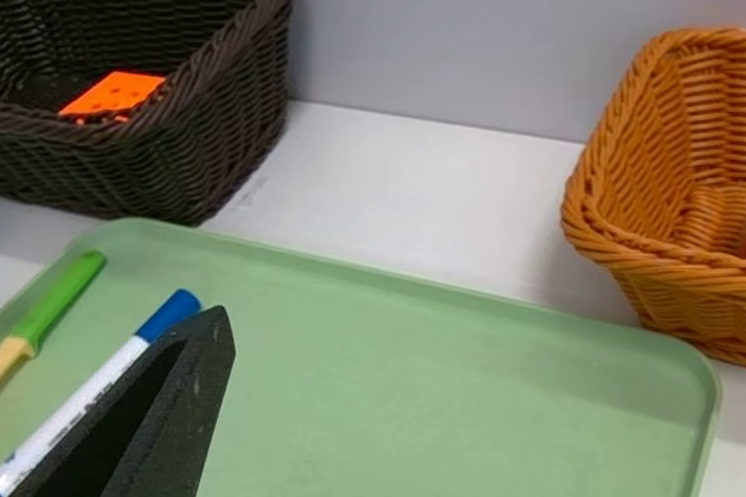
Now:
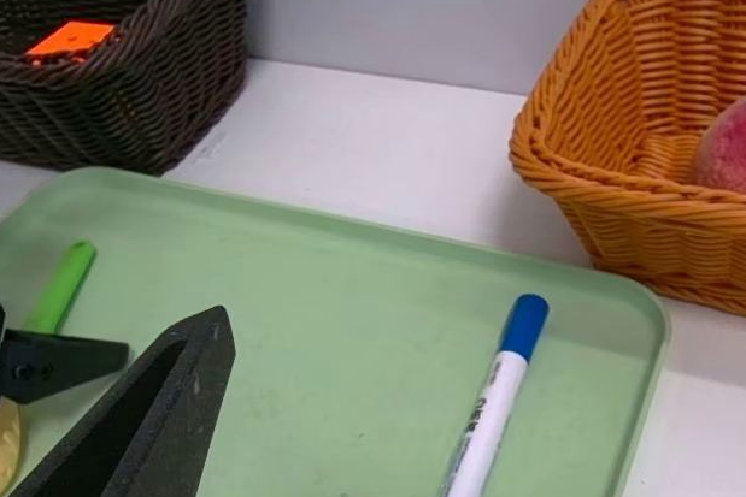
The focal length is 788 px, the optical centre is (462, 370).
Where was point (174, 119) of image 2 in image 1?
[216, 169]
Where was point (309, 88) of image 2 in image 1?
[353, 132]
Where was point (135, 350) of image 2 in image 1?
hidden
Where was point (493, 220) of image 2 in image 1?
[539, 274]
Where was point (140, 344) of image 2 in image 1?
hidden
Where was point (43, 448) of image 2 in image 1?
out of view
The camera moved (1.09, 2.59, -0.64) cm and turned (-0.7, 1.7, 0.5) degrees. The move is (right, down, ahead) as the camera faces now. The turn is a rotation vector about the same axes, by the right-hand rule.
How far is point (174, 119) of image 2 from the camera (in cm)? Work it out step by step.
Same point in image 1: (216, 169)
Lens distortion: small
Corrected for the turn = (216, 169) rotated by (0.7, -1.7, -0.5) degrees = (187, 159)
Parallax in y = 159 − 119 = 40 px
Pixels from centre = 159 − 370 = -211 px
Depth = (focal length × move down − pixels from centre × move ahead) / parallax = (788 × 2.59 − (-211) × (-0.64)) / 40 = (2040.92 − 135.04) / 40 = 1905.88 / 40 = 47.6 cm
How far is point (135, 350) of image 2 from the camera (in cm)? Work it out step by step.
Same point in image 1: hidden, so can't triangulate
Depth ≈ 38.6 cm
